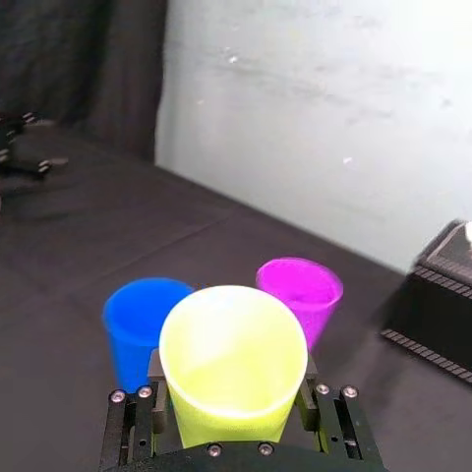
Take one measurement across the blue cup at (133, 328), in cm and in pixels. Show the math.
True size ≈ 6.9 cm
Opposite edges: (114, 367), (159, 277)
Size in pixels = √((159 − 114)² + (367 − 277)²) = 101 px
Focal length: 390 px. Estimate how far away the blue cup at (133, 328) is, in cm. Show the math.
Depth = focal length × true size / size in pixels = 390 × 6.9 / 101 = 26.6 cm
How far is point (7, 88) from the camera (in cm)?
81.0
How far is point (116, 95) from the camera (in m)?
0.958
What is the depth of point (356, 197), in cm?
76.5
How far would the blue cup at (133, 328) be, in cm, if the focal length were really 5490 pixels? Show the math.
Depth = focal length × true size / size in pixels = 5490 × 6.9 / 101 = 375.1 cm
